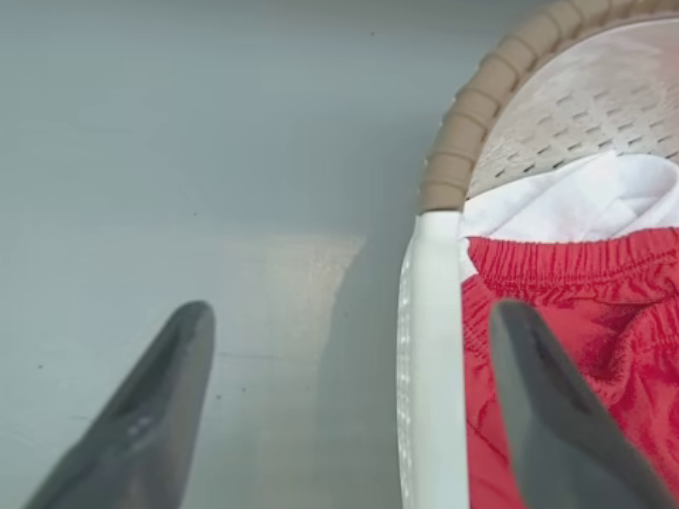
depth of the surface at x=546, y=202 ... 10.2 inches
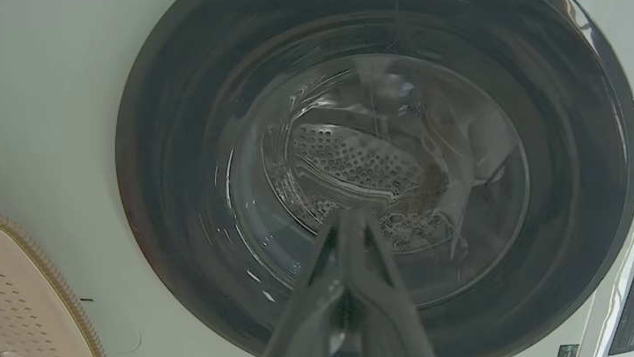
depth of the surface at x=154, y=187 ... 16.5 inches
